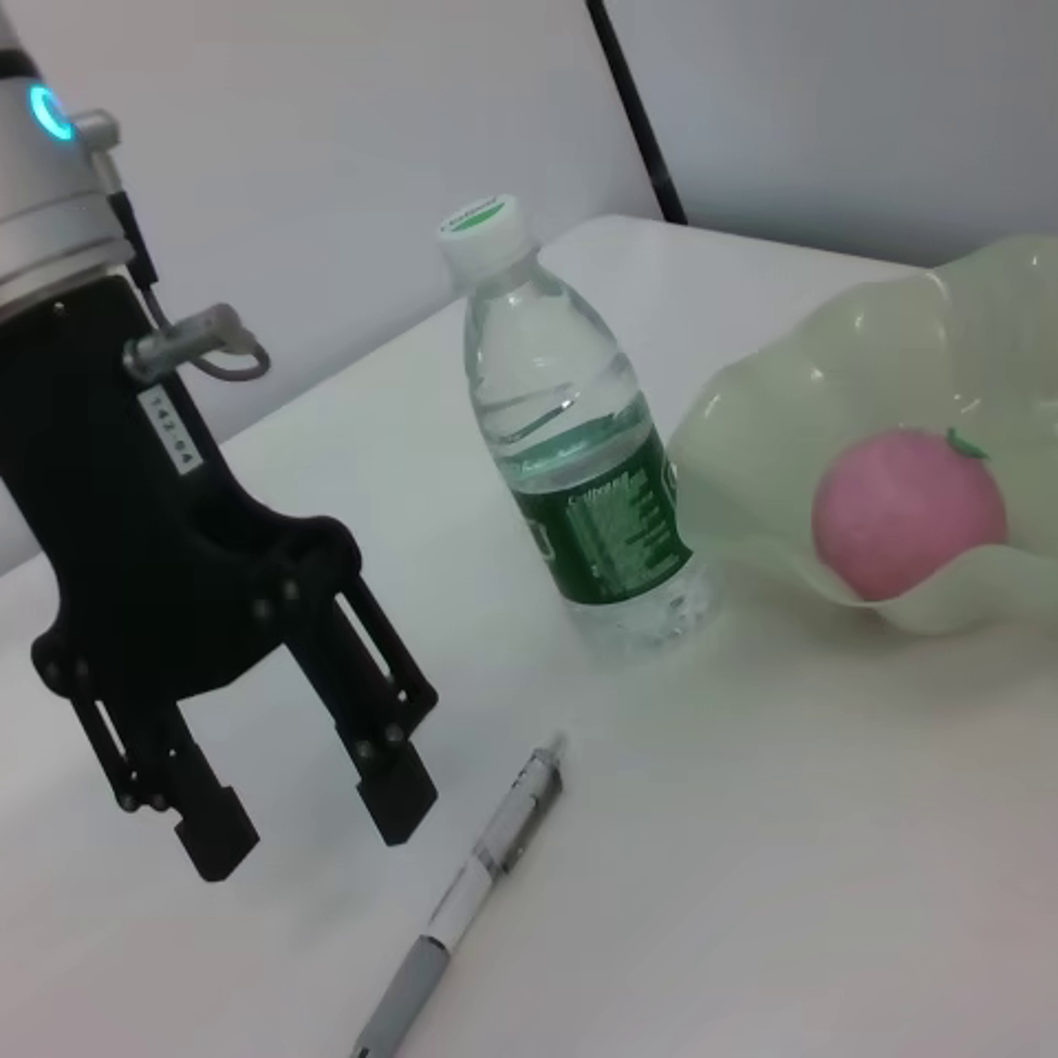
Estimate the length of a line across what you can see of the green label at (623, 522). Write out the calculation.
Real size: about 5.2 cm
Edges: (544, 558), (673, 500)
Size in the image = sqrt((673 - 544)^2 + (558 - 500)^2) = 141 px
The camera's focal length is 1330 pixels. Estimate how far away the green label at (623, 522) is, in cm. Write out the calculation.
Depth = focal length * real size / size in the image = 1330 * 5.2 / 141 = 49.0 cm
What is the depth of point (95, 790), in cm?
59.5
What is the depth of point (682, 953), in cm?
39.2
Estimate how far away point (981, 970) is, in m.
0.35
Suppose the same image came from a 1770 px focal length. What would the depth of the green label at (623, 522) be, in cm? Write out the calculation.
Depth = focal length * real size / size in the image = 1770 * 5.2 / 141 = 65.3 cm
